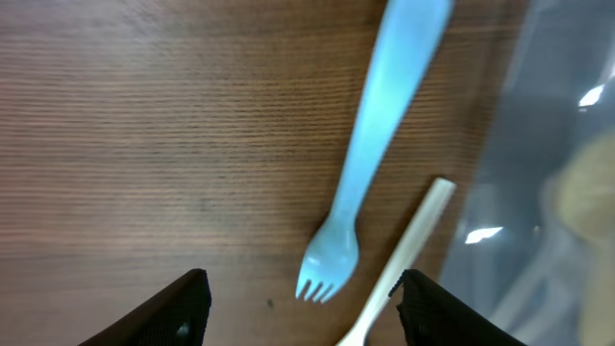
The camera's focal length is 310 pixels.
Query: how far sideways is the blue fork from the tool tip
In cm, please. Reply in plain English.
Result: Just about 4.1cm to the right.
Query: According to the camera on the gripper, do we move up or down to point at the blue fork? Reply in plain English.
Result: Move up in the image.
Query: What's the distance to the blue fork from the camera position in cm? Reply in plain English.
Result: Maybe 11.5cm.
